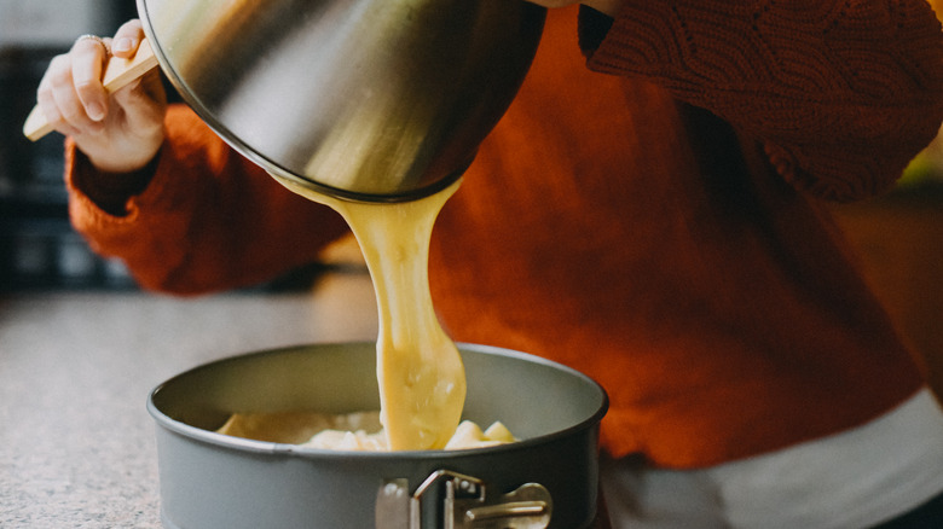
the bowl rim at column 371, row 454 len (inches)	10.1
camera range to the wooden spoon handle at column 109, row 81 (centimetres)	83.7
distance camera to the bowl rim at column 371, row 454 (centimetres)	69.7
